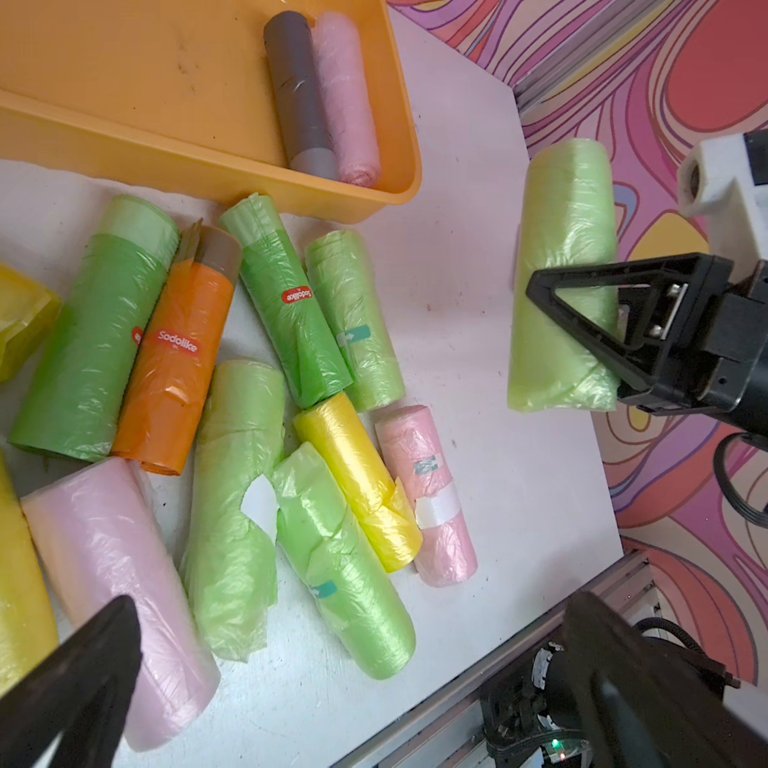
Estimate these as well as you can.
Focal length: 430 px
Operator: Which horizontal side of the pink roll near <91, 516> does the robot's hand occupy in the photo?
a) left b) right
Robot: b
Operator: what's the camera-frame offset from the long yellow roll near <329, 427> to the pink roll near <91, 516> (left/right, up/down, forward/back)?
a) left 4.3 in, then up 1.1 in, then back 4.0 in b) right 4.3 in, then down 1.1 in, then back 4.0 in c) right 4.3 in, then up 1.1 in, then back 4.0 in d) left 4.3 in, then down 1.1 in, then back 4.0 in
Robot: d
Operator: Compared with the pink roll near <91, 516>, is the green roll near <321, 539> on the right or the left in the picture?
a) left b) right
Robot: b
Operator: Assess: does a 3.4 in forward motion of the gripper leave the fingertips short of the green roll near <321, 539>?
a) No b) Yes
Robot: b
